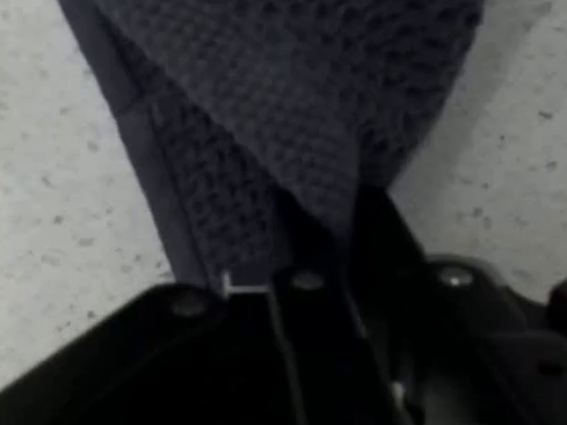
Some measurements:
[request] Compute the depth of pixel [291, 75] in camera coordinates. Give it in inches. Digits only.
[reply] 6.1
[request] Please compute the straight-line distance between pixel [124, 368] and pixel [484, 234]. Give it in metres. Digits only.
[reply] 0.111
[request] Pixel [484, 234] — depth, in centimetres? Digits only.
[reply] 19.4
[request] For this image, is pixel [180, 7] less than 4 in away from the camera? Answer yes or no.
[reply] no
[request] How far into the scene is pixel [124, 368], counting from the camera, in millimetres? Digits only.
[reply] 105
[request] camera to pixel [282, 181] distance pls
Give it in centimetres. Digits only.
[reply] 15.3
